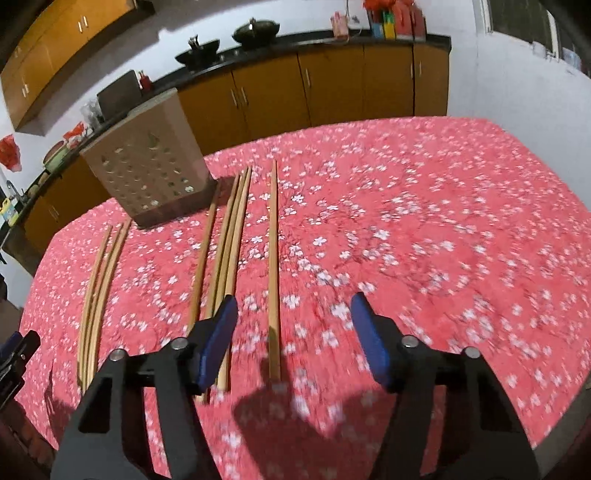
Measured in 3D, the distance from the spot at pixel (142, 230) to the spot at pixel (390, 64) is 1.57 m.
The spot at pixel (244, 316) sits 0.16 m from the camera.
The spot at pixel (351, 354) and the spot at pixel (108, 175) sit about 0.31 m from each other.
